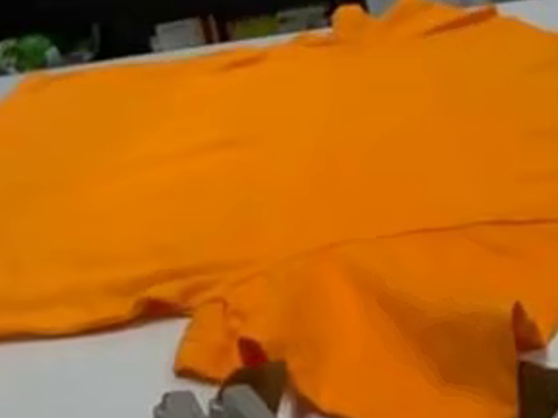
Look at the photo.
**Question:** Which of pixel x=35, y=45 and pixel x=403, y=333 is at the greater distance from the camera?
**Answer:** pixel x=35, y=45

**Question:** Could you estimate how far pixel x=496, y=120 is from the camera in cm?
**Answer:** 38.2

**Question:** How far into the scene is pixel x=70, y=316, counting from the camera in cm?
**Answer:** 30.7

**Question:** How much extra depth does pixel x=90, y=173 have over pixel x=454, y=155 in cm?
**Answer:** 10.5

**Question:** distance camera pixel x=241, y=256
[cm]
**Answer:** 31.7

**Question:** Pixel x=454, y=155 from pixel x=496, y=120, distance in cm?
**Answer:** 5.0

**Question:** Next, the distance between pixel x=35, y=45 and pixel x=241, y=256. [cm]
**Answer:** 182.6

